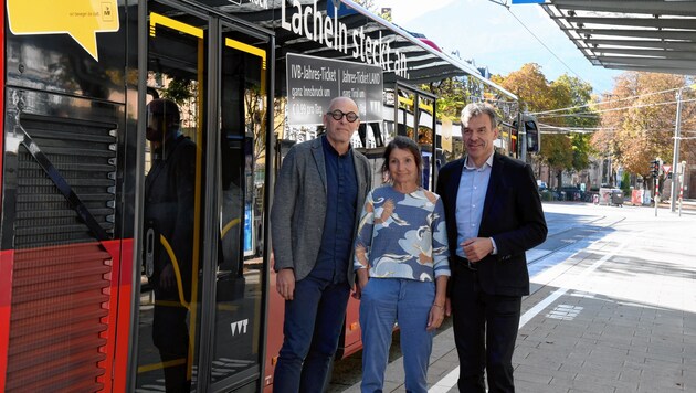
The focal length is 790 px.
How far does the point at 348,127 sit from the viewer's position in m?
4.41

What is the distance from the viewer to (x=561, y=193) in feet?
243

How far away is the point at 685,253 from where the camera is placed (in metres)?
21.3

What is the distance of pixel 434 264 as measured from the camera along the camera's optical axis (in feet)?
14.6

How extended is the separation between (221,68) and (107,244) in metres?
1.28

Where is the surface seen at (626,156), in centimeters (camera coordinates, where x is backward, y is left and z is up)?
(-6431, -2262, 327)

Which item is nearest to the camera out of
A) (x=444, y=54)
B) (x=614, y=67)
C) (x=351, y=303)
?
(x=351, y=303)

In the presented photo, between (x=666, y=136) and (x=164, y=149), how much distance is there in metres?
64.6

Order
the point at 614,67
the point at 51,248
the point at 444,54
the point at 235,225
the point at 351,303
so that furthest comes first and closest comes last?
the point at 614,67 > the point at 444,54 > the point at 351,303 > the point at 235,225 > the point at 51,248

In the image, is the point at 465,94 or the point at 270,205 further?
the point at 465,94

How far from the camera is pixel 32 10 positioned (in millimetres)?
2867

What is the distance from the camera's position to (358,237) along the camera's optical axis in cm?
444

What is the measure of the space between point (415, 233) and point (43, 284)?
2.09m

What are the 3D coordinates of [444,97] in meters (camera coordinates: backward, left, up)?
(-8.23, -1.00, 1.03)

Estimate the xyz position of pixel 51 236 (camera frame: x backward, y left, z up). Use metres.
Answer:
(-2.99, 1.12, -0.15)

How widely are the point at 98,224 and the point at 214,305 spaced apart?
3.54 feet

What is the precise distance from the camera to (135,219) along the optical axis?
11.1 ft

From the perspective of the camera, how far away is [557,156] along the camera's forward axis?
75062 millimetres

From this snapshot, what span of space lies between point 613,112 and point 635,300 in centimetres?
5988

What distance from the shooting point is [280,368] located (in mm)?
4414

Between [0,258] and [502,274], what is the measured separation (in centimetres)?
267

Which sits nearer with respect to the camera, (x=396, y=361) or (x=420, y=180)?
(x=420, y=180)

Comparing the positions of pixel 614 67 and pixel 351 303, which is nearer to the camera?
pixel 351 303
